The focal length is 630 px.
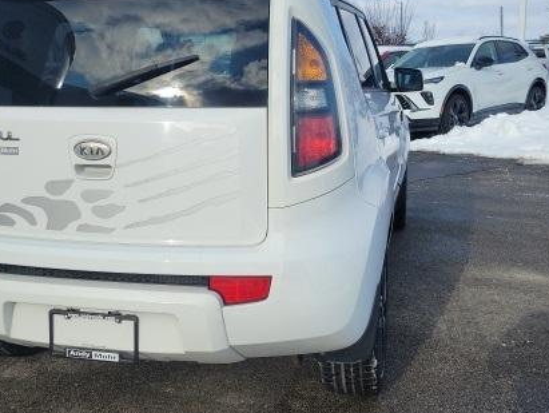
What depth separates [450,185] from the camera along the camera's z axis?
24.7ft

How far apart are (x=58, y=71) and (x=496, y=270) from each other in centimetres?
330

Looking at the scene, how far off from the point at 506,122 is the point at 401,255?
699cm

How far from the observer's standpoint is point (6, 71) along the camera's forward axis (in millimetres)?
2316

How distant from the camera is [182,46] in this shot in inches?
85.8

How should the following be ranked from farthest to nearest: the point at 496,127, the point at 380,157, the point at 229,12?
the point at 496,127
the point at 380,157
the point at 229,12

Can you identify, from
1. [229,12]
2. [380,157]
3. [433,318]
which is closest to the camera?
[229,12]

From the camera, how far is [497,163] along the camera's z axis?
891 cm

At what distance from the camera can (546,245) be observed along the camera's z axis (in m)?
5.00

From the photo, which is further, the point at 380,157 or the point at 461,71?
the point at 461,71

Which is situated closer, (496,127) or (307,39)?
(307,39)

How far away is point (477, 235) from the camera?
17.4 feet

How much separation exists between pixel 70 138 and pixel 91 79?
0.74 feet

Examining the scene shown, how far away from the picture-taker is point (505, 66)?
11.8 m

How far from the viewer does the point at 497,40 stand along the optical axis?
468 inches

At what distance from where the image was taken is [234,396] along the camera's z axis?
277 cm

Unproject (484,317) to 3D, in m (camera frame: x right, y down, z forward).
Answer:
(1.21, 0.64, 3.58)

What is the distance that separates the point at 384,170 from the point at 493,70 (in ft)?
31.7

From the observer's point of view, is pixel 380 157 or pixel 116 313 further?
pixel 380 157

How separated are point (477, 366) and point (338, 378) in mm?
823

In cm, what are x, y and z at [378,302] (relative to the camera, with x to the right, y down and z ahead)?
(42, 39, 253)

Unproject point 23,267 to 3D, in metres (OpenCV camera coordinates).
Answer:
(-0.91, 0.22, 2.30)

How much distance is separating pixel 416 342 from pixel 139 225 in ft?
5.73
